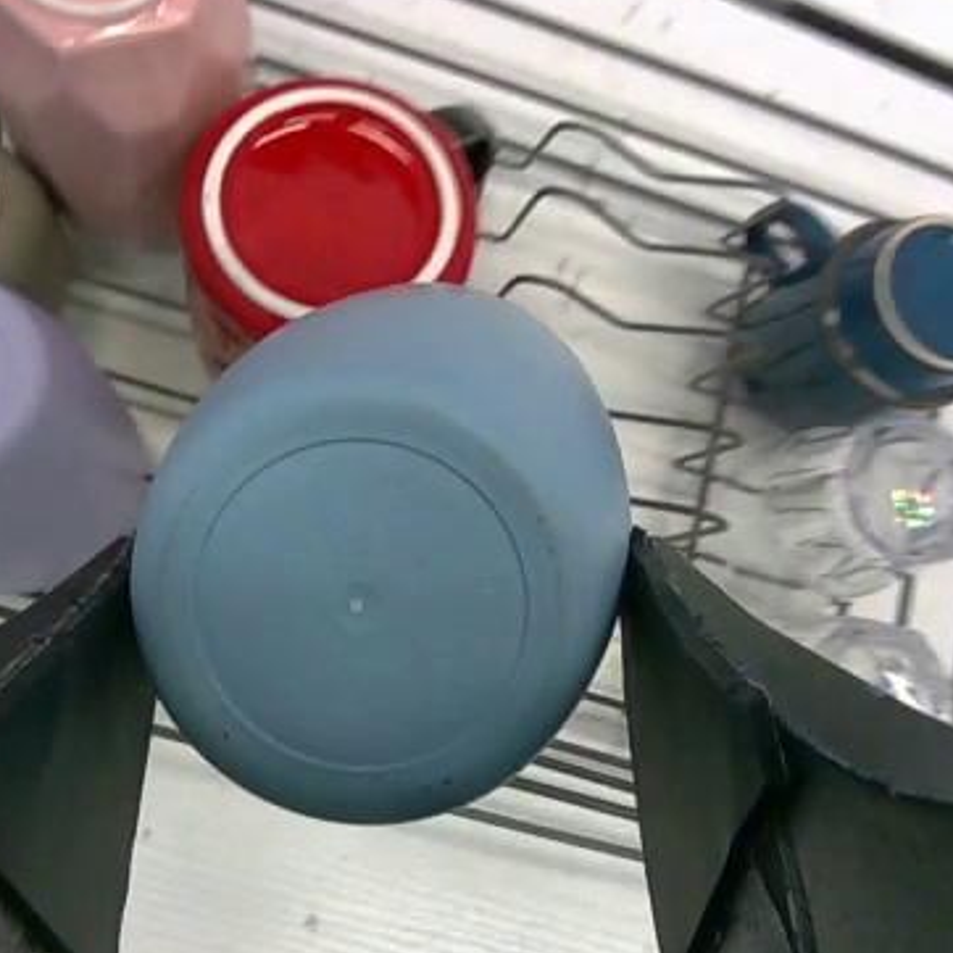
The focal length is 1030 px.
Let's figure out how wide the pale blue cup located at [388, 519] is.
A: 5 cm B: 12 cm
A

At what distance from the camera does the pale blue cup located at [388, 519] appear?
A: 11 cm B: 6 cm
A

Between the red mug located at [330, 190] and the dish rack located at [638, 156], which is further from where the shot was taken?
A: the red mug B: the dish rack
B

